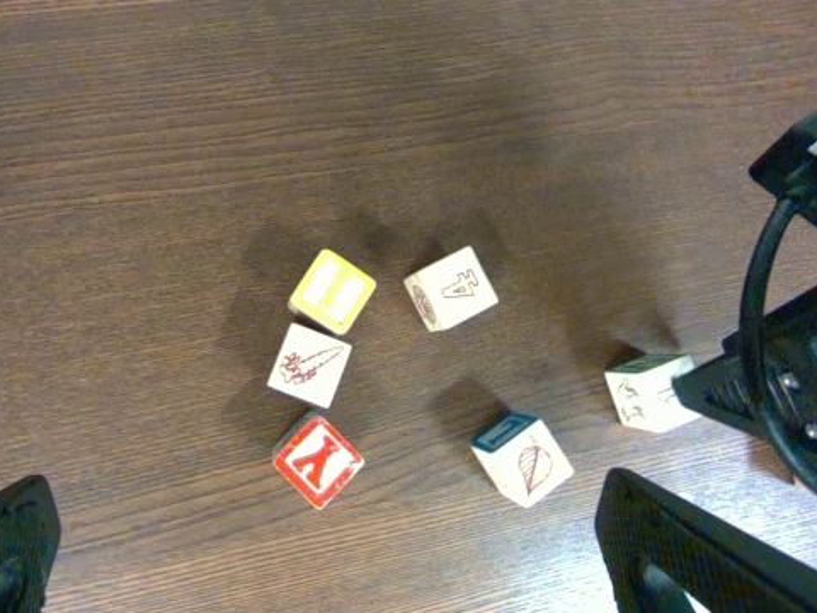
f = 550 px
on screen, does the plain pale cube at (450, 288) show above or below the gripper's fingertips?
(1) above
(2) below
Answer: (1)
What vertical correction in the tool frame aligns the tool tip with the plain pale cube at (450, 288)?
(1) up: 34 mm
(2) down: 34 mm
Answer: (2)
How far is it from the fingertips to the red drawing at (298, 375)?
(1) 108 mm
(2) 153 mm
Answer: (2)
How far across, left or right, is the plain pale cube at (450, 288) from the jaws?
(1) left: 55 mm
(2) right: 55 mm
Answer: (2)
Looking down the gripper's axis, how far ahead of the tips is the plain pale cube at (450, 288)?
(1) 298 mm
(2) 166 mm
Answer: (2)
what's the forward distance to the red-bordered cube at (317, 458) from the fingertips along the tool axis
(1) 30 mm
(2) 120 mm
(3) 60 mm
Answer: (2)
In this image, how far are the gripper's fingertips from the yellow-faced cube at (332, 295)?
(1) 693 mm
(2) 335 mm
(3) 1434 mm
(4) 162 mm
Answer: (4)
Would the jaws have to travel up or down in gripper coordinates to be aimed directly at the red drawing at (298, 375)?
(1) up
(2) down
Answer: (2)
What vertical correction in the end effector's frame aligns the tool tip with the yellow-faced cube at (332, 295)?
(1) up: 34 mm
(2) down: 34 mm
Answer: (2)
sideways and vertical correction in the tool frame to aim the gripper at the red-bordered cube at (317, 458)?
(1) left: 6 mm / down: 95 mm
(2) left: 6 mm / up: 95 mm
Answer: (1)
